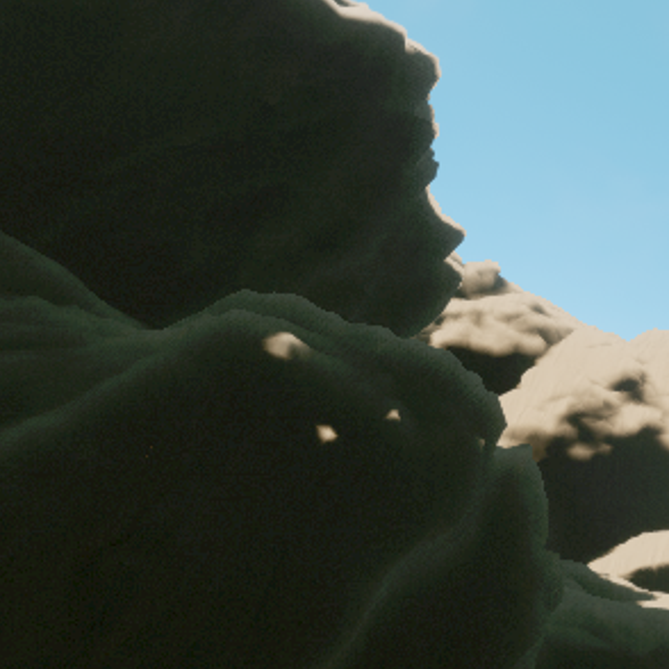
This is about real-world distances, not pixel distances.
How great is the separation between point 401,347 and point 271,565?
25.1 ft

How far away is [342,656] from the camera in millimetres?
16785

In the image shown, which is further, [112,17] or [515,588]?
[112,17]

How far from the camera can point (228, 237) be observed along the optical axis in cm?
3030

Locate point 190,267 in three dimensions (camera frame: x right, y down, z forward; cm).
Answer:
(-539, -278, 3061)

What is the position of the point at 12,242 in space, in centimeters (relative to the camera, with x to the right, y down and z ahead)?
(-953, -298, 2489)

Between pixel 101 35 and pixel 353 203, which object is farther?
pixel 353 203

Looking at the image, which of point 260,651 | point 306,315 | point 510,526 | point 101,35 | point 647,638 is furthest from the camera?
point 101,35

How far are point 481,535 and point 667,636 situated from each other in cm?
963

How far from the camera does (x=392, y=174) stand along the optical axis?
37.6m

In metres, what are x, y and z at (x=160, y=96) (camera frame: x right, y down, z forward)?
(-6.47, -9.35, 29.71)

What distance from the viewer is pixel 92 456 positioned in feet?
40.6

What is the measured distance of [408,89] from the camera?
40604mm

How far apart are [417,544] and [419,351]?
569cm

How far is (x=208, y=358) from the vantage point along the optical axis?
14.6m

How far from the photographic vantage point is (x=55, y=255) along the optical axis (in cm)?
2847

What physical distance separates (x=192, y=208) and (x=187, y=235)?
45.4 inches

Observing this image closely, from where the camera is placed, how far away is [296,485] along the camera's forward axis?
13030 mm

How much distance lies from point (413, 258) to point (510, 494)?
109 ft

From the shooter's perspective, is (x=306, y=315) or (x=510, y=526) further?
(x=306, y=315)

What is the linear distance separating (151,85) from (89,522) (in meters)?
21.9

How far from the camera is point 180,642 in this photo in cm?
1168

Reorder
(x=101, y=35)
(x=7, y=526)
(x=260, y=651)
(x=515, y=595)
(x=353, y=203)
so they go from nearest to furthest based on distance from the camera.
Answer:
(x=7, y=526), (x=260, y=651), (x=515, y=595), (x=101, y=35), (x=353, y=203)
